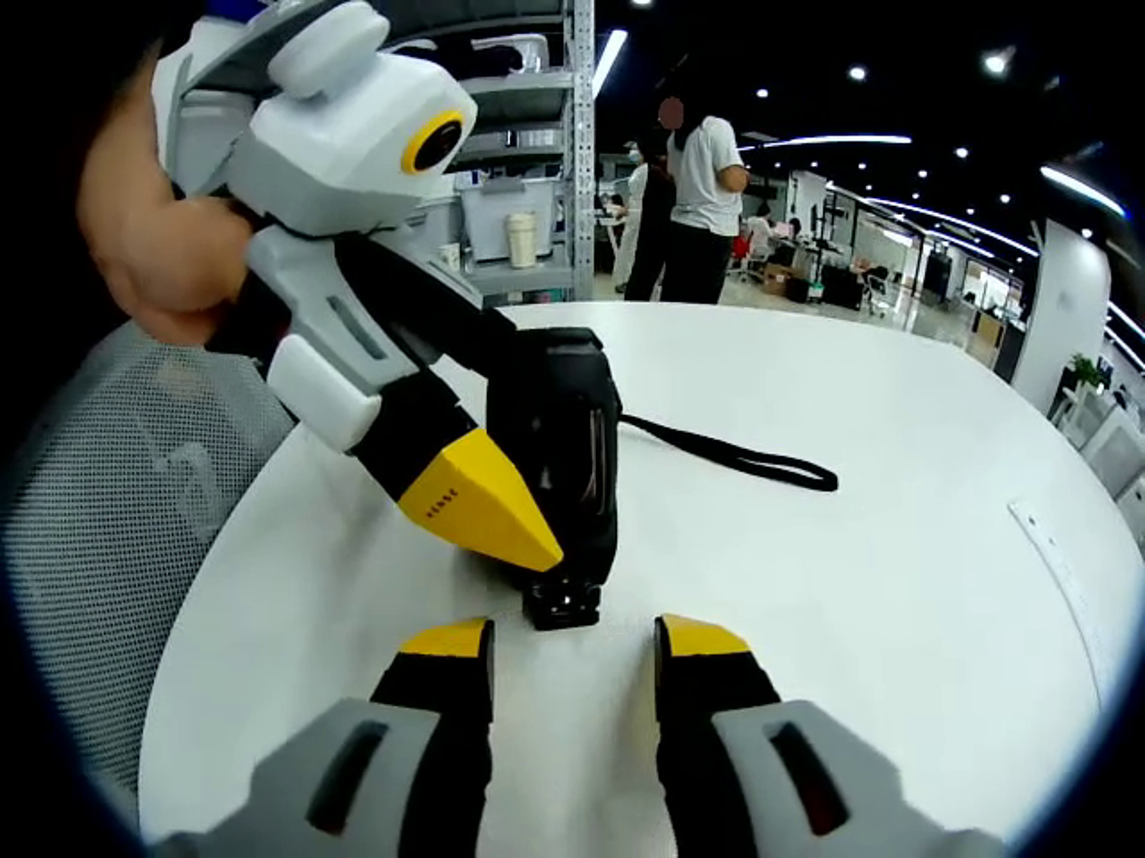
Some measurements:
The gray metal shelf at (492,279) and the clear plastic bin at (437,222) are 35.5cm apart.
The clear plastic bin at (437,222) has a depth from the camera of 98.3cm.
